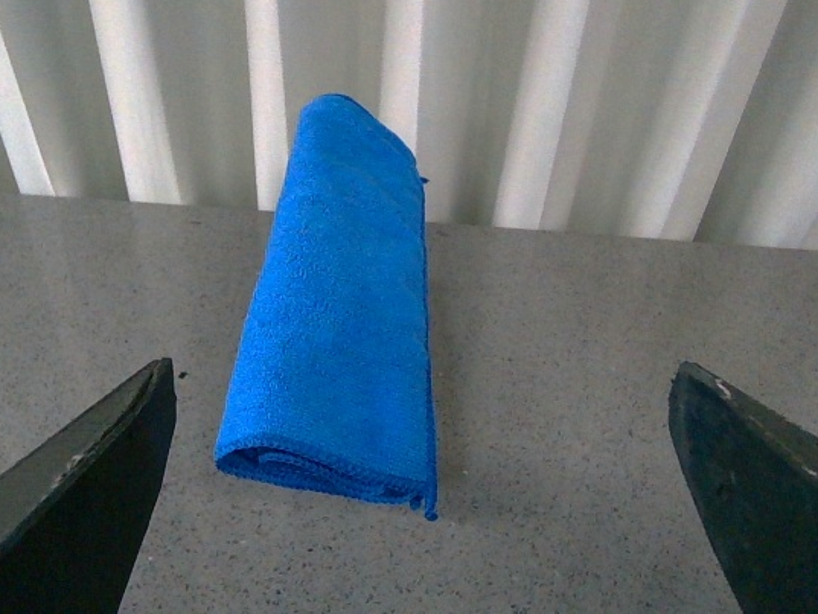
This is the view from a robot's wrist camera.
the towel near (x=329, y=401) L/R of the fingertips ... Left
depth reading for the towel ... 31.4 centimeters
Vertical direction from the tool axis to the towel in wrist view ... Down
